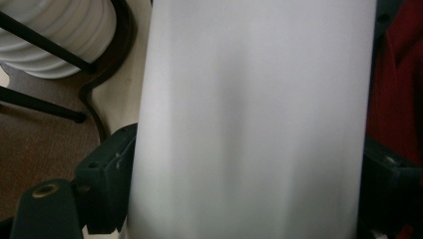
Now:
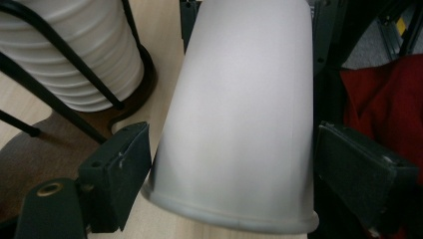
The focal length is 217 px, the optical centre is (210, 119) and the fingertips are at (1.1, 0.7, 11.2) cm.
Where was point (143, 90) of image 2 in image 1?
[118, 45]
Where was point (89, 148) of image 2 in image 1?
[61, 124]
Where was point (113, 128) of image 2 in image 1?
[88, 98]
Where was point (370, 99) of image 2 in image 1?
[416, 40]
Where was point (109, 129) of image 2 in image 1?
[83, 100]
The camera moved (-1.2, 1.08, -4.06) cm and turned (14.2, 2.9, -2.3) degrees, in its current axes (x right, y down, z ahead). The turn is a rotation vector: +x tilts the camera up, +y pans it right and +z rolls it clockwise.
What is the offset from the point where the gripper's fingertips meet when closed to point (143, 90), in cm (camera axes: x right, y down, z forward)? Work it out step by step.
Match in image 1: (118, 45)
Lens distortion: small
Corrected for the turn = (118, 45) rotated by (-14.2, -2.9, 2.3) degrees = (112, 97)
Disparity in x = 112 - 143 = -31 px
Pixels from centre = 112 - 210 = -98 px
Depth = (focal length · move right - pixels from centre · move ahead) / disparity = (217 · (-1.2) - (-98) · (-4.06)) / (-31) = (-260.4 - 397.88) / (-31) = -658.28 / (-31) = 21.2 cm
Right of the camera = (x - centre x) · depth / focal length = (143 - 210) · 21.2 / 217 = -6.5 cm
Down from the camera = (y - centre y) · depth / focal length = (90 - 119) · 21.2 / 217 = -2.8 cm
From the fingertips = (right, down, depth) - fingertips = (-6.5, -2.8, 21.2) - (1.1, 0.7, 11.2) = (-7.6, -3.5, 10.0) cm
Is that point where the fingertips would close? no
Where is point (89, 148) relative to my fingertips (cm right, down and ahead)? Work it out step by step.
Match in image 1: (61, 124)
Lens distortion: small
Corrected for the turn = (61, 124) rotated by (-14.2, -2.9, 2.3) degrees = (37, 174)
Disparity in x = 37 - 89 = -52 px
Pixels from centre = 37 - 210 = -173 px
Depth = (focal length · move right - pixels from centre · move ahead) / disparity = (217 · (-1.2) - (-173) · (-4.06)) / (-52) = (-260.4 - 702.38) / (-52) = -962.78 / (-52) = 18.5 cm
Right of the camera ≈ -10.4 cm
Down from the camera ≈ 2.6 cm
From the fingertips = (right, down, depth) - fingertips = (-10.4, 2.6, 18.5) - (1.1, 0.7, 11.2) = (-11.5, 1.9, 7.3) cm
Is that point where the fingertips would close? no
